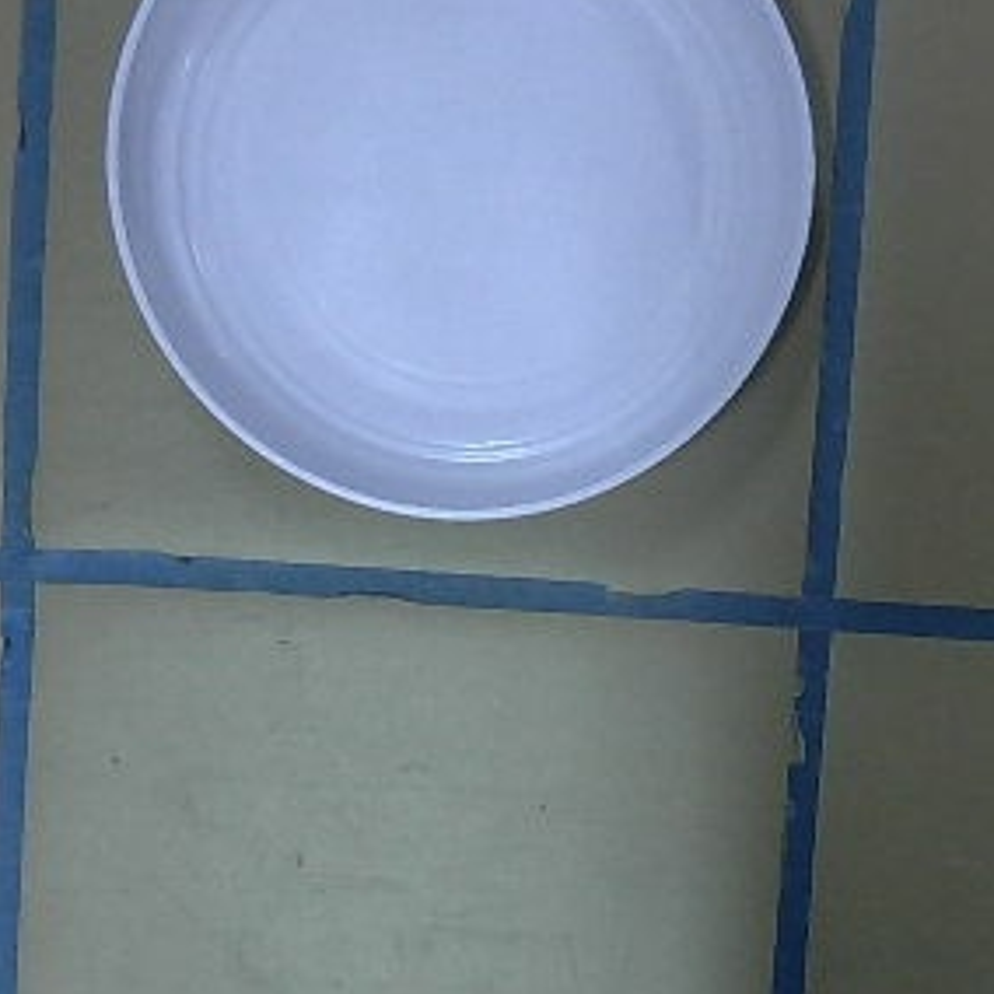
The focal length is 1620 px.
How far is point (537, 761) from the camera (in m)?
0.501
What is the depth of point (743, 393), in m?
0.494
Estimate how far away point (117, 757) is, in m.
0.499
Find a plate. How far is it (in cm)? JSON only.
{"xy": [460, 134], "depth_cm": 48.0}
